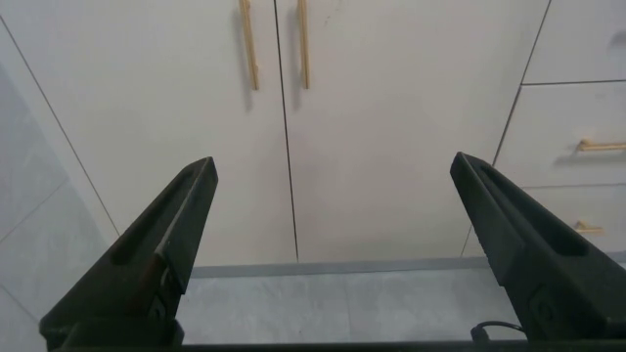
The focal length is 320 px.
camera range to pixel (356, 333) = 75.0 centimeters.
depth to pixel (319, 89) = 53.3 centimeters.
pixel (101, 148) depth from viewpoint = 59.5 centimeters.
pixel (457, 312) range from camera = 78.0 centimeters.
